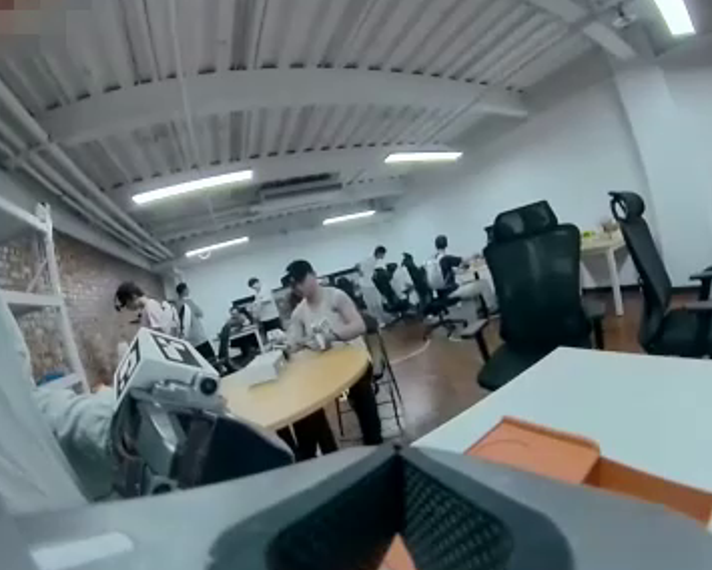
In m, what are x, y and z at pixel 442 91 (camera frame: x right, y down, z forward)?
(0.997, -2.437, 3.342)

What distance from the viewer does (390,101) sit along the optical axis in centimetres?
311.1

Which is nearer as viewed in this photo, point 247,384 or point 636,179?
point 247,384

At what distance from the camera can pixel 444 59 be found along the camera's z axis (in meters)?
2.891

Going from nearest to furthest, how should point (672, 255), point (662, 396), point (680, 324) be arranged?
point (662, 396)
point (680, 324)
point (672, 255)

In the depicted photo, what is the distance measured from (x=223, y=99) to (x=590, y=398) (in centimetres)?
305.1

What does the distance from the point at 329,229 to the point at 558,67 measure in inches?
169.59

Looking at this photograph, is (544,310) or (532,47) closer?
(544,310)

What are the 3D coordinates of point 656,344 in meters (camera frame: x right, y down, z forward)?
(1.261, 0.239, 0.890)

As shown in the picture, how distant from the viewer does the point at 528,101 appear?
11.218ft

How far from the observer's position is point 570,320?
123.6cm

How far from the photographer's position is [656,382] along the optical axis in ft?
1.212

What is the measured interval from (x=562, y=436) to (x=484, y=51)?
3895mm

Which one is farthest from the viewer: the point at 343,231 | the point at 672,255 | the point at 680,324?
the point at 343,231

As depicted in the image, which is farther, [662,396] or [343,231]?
[343,231]

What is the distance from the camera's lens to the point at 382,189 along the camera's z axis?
5.373 metres

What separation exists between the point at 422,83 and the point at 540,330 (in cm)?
327.5

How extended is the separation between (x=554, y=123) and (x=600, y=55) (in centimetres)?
103.3

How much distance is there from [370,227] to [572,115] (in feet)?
11.937

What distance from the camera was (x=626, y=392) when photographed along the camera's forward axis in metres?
0.390

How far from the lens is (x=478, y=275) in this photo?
4.143 meters

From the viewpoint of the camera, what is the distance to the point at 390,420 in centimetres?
231.1

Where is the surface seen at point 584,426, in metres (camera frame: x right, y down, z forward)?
(0.357, 0.225, 0.365)
